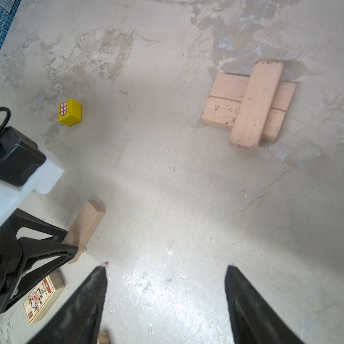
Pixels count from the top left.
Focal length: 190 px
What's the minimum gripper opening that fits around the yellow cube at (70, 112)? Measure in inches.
1.3 inches or so.
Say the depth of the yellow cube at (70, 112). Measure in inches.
Roughly 11.4 inches from the viewpoint.
